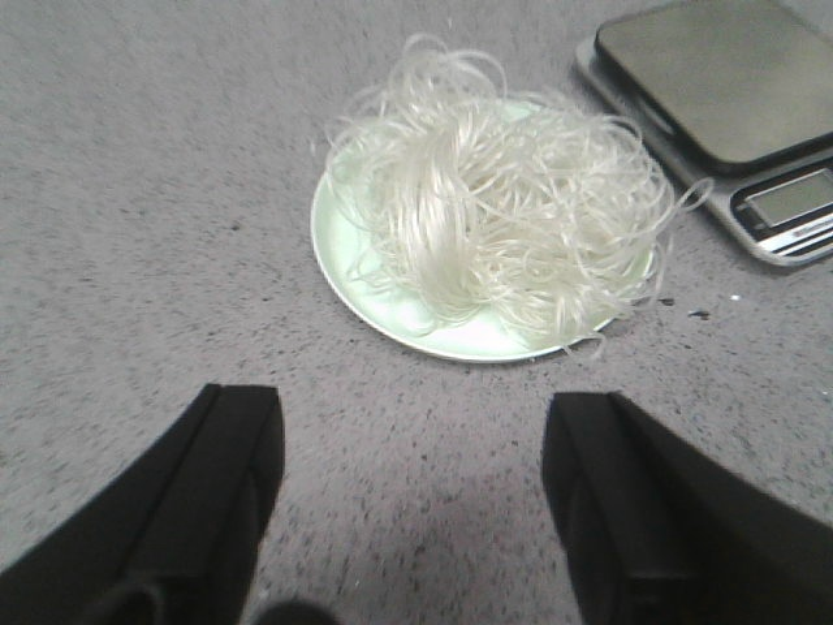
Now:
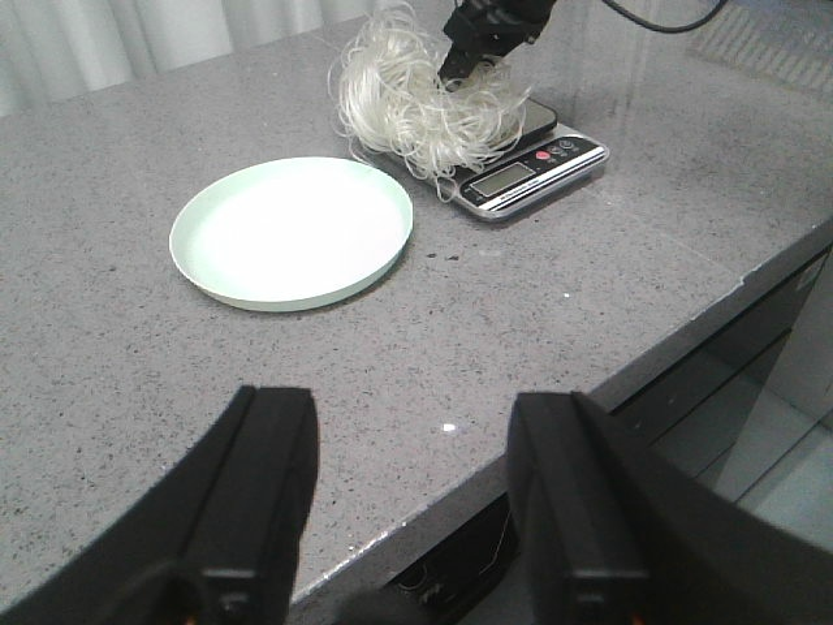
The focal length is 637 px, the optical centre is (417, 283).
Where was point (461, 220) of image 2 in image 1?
[716, 246]
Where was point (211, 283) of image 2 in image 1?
[356, 289]
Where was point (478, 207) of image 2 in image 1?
[757, 243]
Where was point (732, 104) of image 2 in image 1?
out of view
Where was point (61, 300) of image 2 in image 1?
[164, 262]
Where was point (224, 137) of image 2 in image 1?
[391, 30]
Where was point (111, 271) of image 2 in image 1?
[229, 228]
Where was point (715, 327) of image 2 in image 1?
out of view
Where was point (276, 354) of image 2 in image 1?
[431, 430]
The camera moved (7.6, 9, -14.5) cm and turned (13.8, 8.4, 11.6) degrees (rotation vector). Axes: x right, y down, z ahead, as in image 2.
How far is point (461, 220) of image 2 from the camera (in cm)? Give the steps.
Match in image 1: (716, 246)
Lens distortion: small
Without the rotation = (716, 246) rotated by (-13.8, -8.4, -11.6) degrees = (612, 350)
Shift in x = 612 − 461 = 151 px
Pixels from centre = 612 − 417 = 195 px
Depth = (focal length × move right − pixels from centre × move ahead) ÷ shift = (637 × 7.6 − 195 × (-14.5)) ÷ 151 = (4841.2 − (-2827.5)) ÷ 151 = 7668.7 ÷ 151 = 50.8 cm
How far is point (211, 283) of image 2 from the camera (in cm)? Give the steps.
Match in image 1: (356, 289)
Lens distortion: small
Without the rotation = (356, 289) rotated by (-13.8, -8.4, -11.6) degrees = (275, 470)
Shift in y = 470 − 283 = 187 px
Pixels from centre = 470 − 283 = 187 px
Depth = (focal length × move down − pixels from centre × move ahead) ÷ shift = (637 × 9 − 187 × (-14.5)) ÷ 187 = (5733 − (-2711.5)) ÷ 187 = 8444.5 ÷ 187 = 45.2 cm
